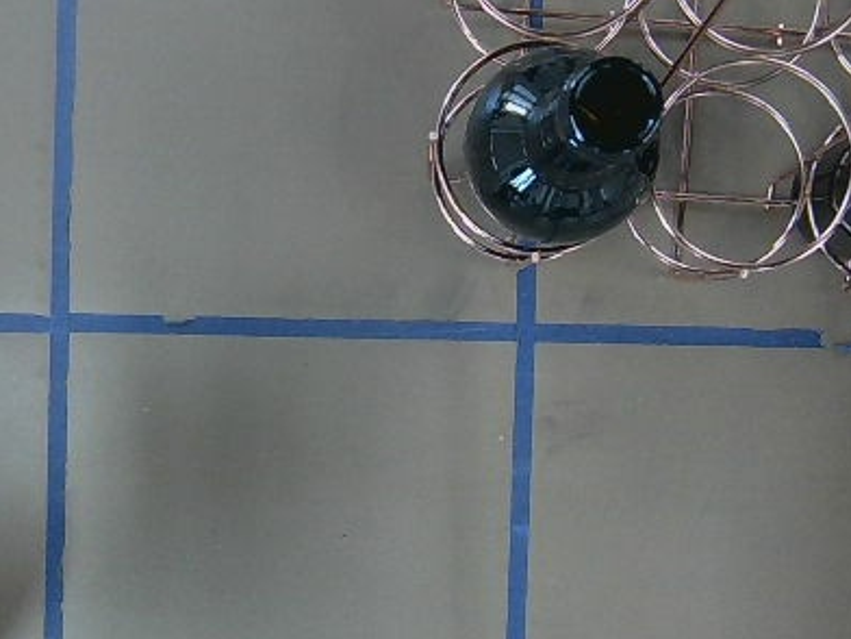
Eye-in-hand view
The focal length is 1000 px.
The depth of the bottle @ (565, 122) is 272 mm.
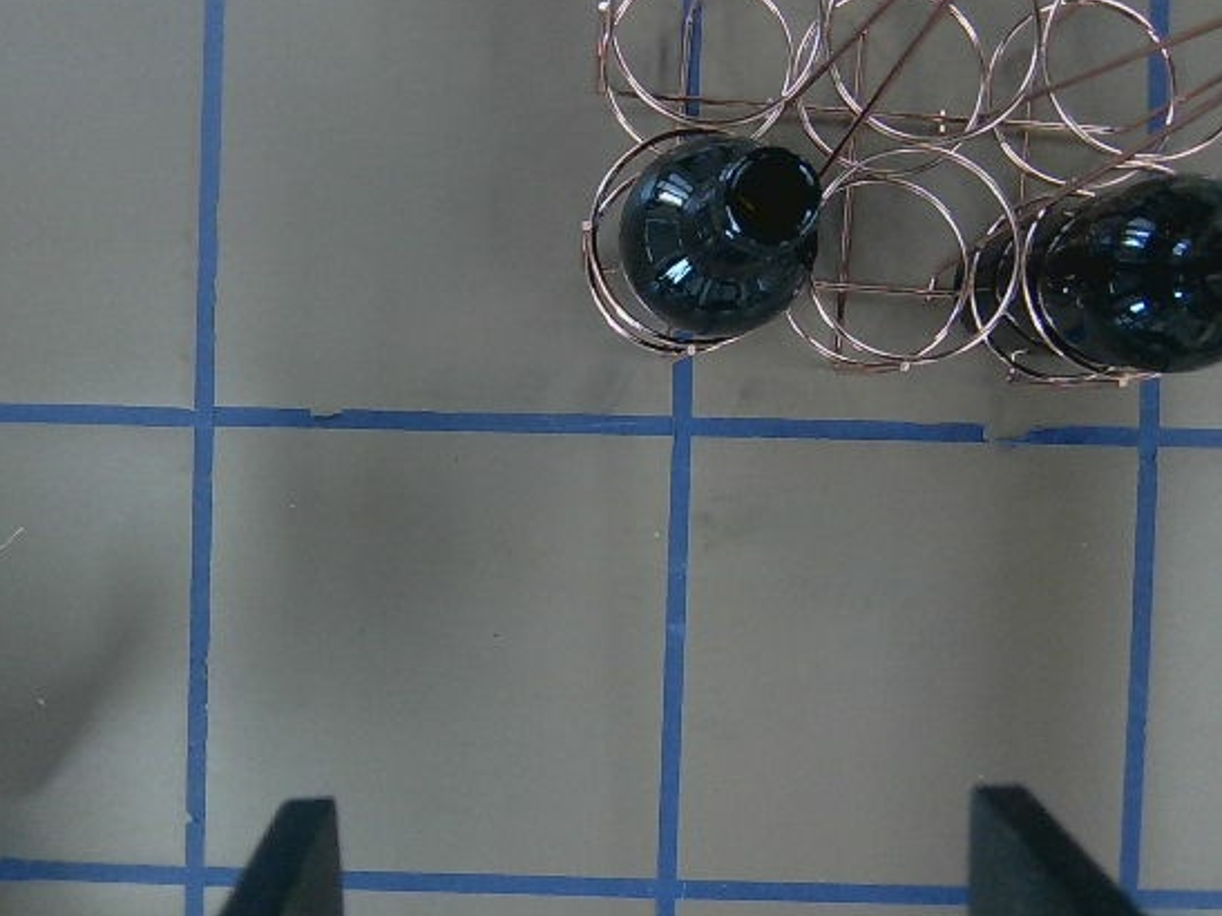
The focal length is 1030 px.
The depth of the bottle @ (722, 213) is 275 mm.
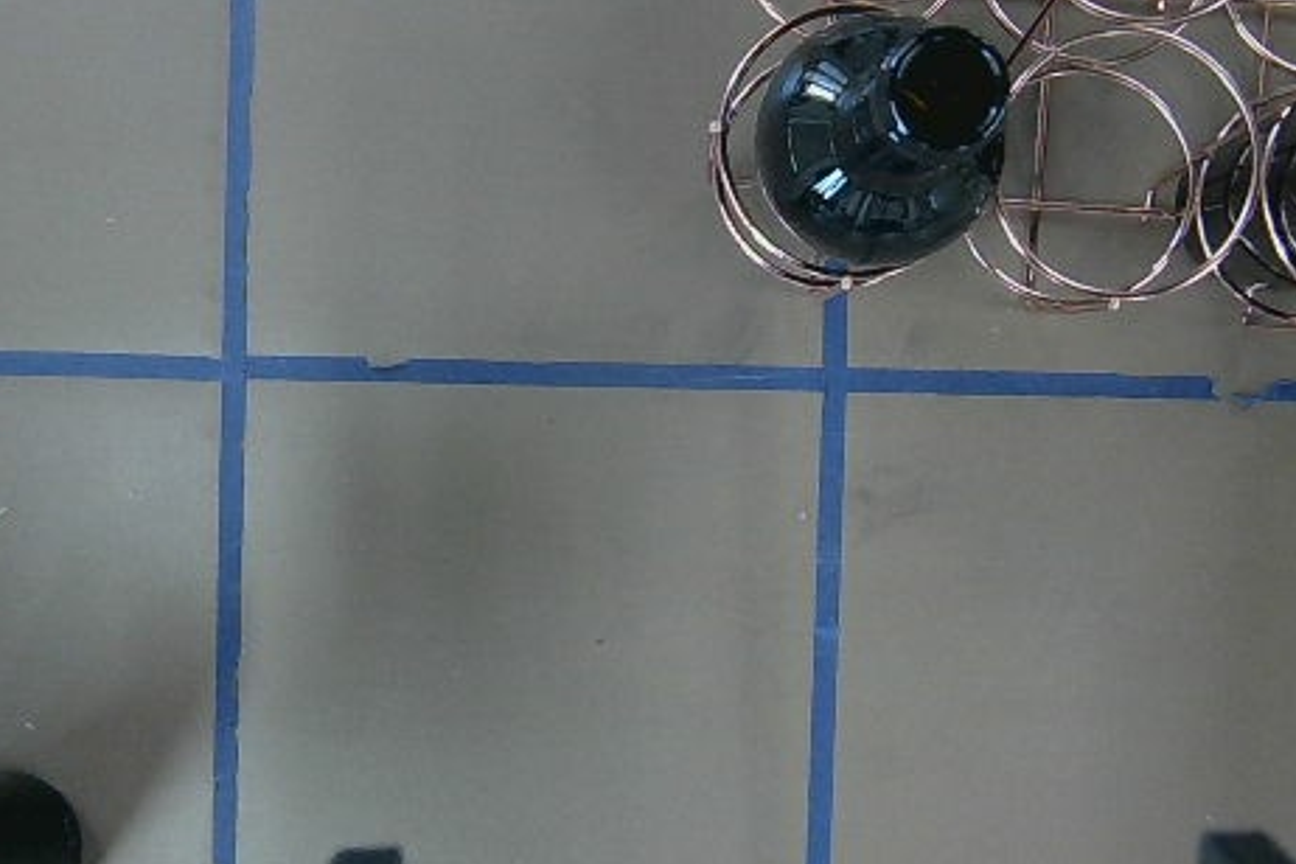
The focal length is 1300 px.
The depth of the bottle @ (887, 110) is 273 mm.
